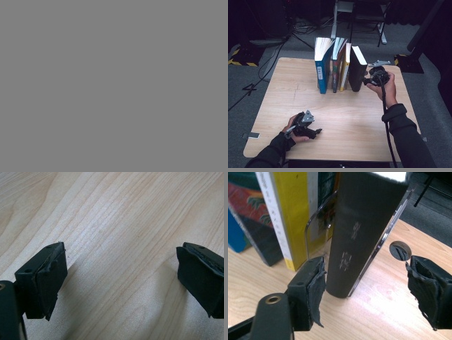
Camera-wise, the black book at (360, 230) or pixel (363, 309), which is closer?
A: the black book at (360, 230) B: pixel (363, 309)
A
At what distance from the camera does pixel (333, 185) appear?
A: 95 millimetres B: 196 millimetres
B
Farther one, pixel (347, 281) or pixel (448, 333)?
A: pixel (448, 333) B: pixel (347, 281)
A
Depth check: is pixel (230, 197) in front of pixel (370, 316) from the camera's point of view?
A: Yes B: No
A
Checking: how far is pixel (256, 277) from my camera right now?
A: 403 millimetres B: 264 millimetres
B
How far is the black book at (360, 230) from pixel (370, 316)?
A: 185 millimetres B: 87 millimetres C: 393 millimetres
A
